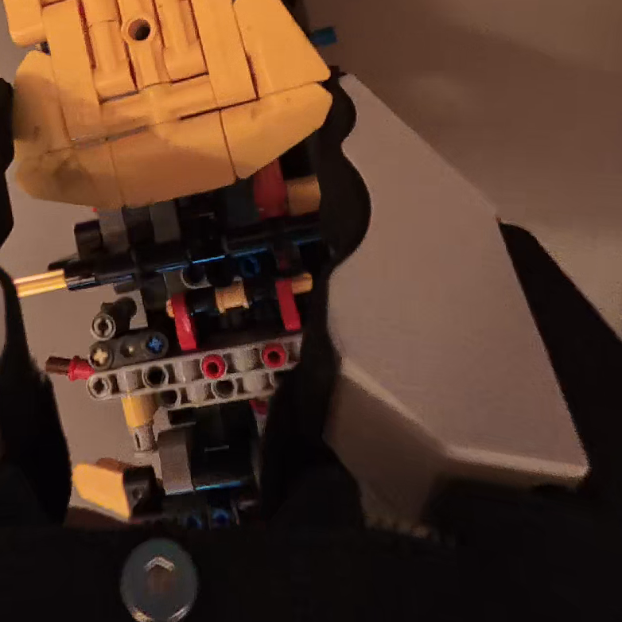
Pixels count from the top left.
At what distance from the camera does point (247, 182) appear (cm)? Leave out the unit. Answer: 16.0
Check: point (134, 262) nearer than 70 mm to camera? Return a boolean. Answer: false
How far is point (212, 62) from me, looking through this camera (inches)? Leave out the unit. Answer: 4.7
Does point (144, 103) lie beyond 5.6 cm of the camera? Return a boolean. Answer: true
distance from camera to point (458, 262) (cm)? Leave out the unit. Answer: 9.2
